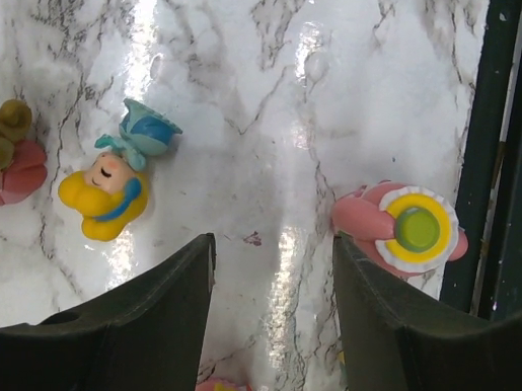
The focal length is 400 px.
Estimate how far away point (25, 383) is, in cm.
5.0
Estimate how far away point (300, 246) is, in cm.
19.7
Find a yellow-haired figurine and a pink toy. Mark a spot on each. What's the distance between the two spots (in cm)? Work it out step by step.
Yellow-haired figurine: pixel (107, 193), depth ≈ 14.8 cm
Pink toy: pixel (402, 225), depth ≈ 14.8 cm
Difference across the image ≈ 11.1 cm
Depth difference = 14.8 − 14.8 = 0.0 cm
Distance = √(difference across the image² + depth difference²) = √(11.1² + 0.0²) = 11.1 cm
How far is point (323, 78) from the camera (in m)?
0.19
